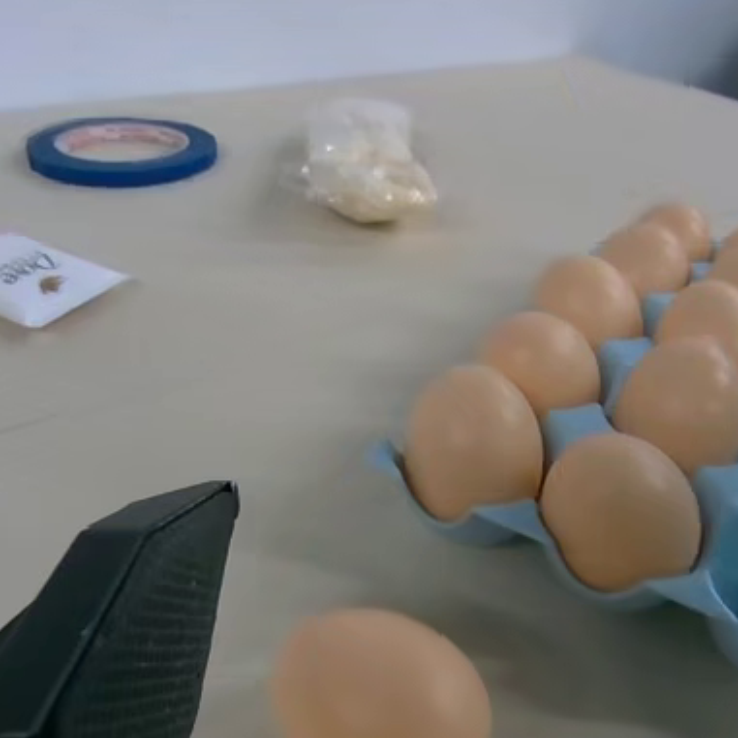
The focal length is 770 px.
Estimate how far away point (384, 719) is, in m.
0.142
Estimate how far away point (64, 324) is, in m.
0.314
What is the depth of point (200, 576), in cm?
8.9
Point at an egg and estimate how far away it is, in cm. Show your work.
Location: (384, 713)
Edges: (281, 729), (487, 695)
Size in the image = sqrt((487 - 281)^2 + (729 - 695)^2) = 209 px
True size: about 4.2 cm
Distance = focal length * true size / size in the image = 770 * 4.2 / 209 = 15.5 cm
